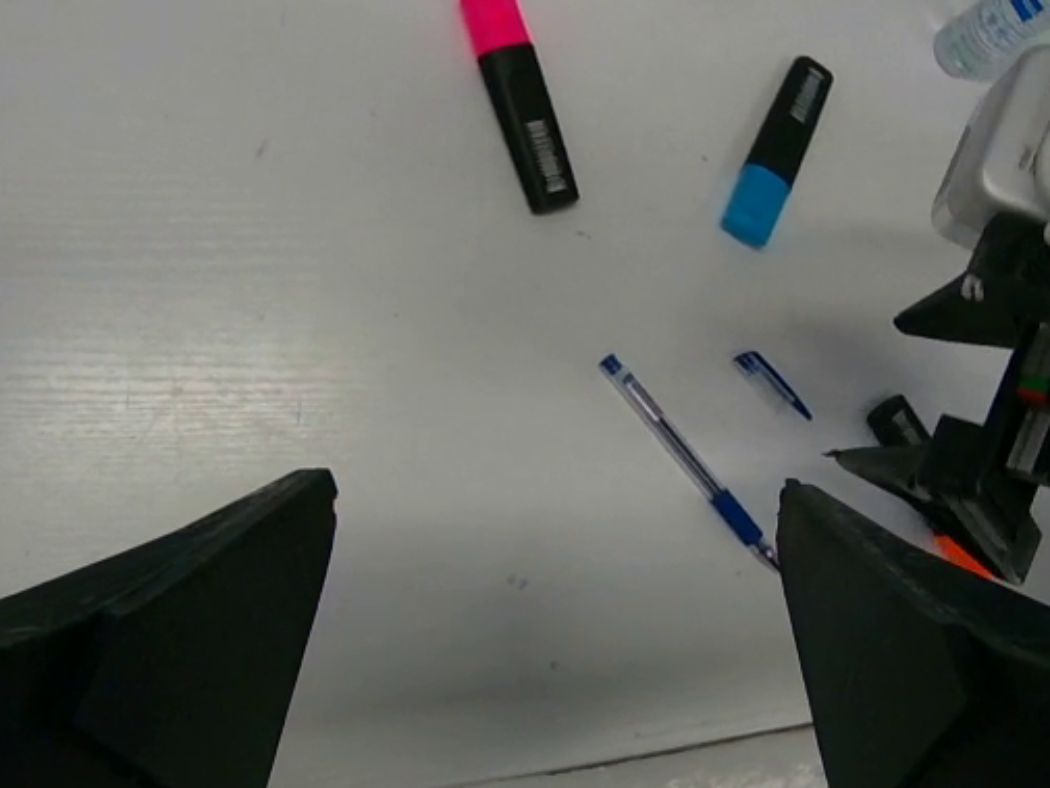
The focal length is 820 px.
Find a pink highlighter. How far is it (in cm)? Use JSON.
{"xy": [508, 61], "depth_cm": 35.8}
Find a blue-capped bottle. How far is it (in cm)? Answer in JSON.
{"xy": [980, 42], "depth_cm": 43.1}
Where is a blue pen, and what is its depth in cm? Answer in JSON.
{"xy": [724, 504], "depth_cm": 38.5}
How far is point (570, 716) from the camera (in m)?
0.36
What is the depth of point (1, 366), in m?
0.30
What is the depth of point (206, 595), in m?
0.10
